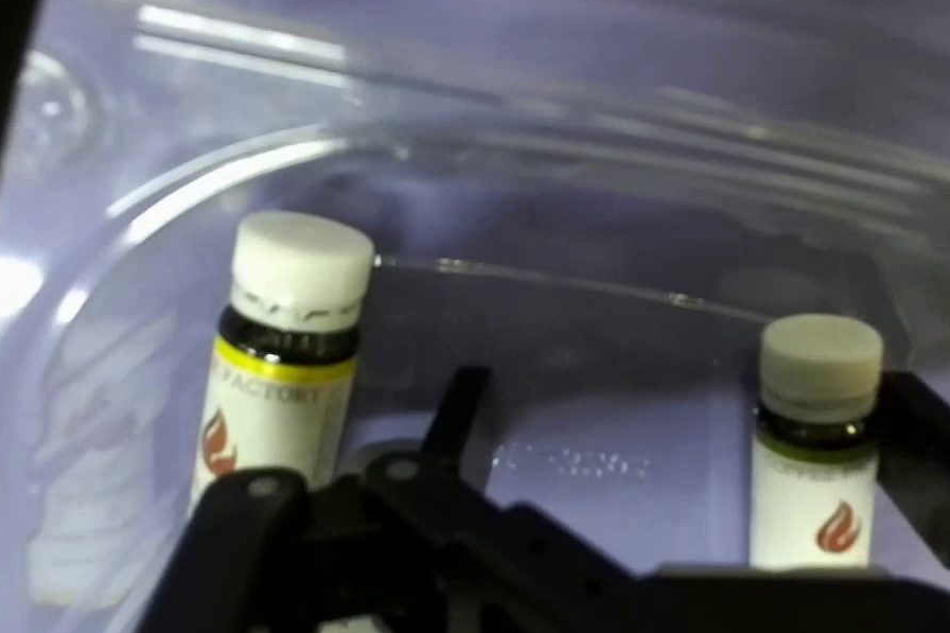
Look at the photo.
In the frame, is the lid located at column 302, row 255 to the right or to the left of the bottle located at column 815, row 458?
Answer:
left
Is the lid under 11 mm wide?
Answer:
no
